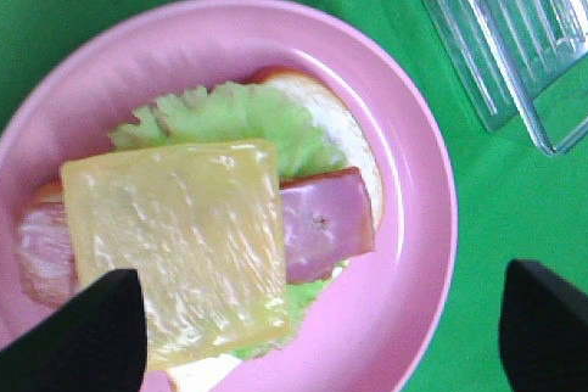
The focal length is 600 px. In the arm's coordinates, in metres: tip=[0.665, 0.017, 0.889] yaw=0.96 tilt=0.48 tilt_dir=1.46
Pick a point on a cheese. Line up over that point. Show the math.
Cheese: pixel (185, 214)
Spot straight below the gripper: (176, 186)
Offset right in the image ≈ 0.003 m
Offset up in the image ≈ -0.011 m
Image right, in the arm's axes = (cos(yaw), sin(yaw)) = (cos(0.96), sin(0.96)) = (0.574, 0.819)
Image up, in the arm's axes = (-sin(yaw), cos(yaw)) = (-0.819, 0.574)
Move = offset right * image right + offset up * image up = 0.003 * (0.574, 0.819) + (-0.011) * (-0.819, 0.574) = (0.011, -0.004) m
New position = tip + move = (0.665, 0.017) + (0.011, -0.004) = (0.676, 0.013) m
Length of the move = sqrt(0.011^2 + (-0.004)^2) = 0.012 m
Lined up before the move (within 0.02 m)? 0.012 < 0.02, so yes
